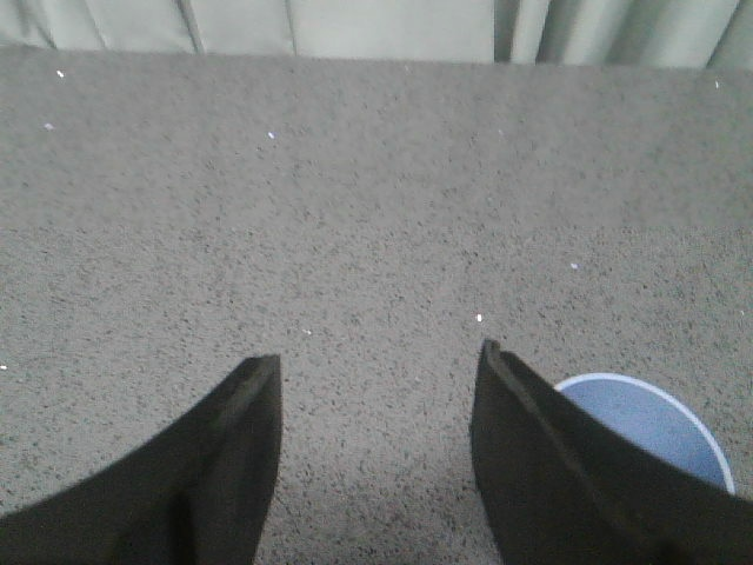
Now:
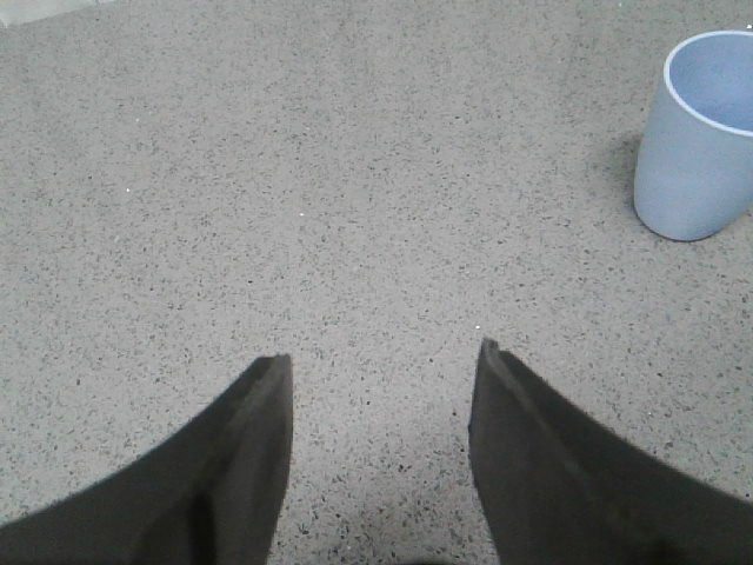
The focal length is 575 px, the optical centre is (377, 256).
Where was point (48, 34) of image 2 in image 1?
[239, 68]
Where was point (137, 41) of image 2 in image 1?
[323, 102]
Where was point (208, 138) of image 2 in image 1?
[376, 227]
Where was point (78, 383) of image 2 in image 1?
hidden
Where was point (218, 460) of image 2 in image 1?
on the gripper
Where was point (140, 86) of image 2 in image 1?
[318, 150]
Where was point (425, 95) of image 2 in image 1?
[612, 251]
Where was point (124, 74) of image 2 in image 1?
[304, 133]
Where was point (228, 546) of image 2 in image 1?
on the gripper
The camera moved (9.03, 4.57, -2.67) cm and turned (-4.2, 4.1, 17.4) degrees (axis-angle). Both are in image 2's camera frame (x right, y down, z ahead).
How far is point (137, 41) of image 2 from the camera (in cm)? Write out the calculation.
Same point in image 1: (323, 102)
Lens distortion: small
Corrected for the turn = (323, 102) rotated by (4.2, -4.1, -17.4) degrees = (228, 85)
Disparity in x = 228 − 137 = 91 px
Pixels from centre = 228 − 377 = -149 px
Depth = (focal length × move right − pixels from centre × move ahead) / disparity = (575 × 9.03 − (-149) × (-2.67)) / 91 = (5192.25 − 397.83) / 91 = 4794.42 / 91 = 52.7 cm
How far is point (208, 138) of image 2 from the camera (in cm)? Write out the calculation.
Same point in image 1: (376, 227)
Lens distortion: small
Corrected for the turn = (376, 227) rotated by (4.2, -4.1, -17.4) degrees = (320, 193)
Disparity in x = 320 − 208 = 112 px
Pixels from centre = 320 − 377 = -57 px
Depth = (focal length × move right − pixels from centre × move ahead) / disparity = (575 × 9.03 − (-57) × (-2.67)) / 112 = (5192.25 − 152.19) / 112 = 5040.06 / 112 = 45.0 cm
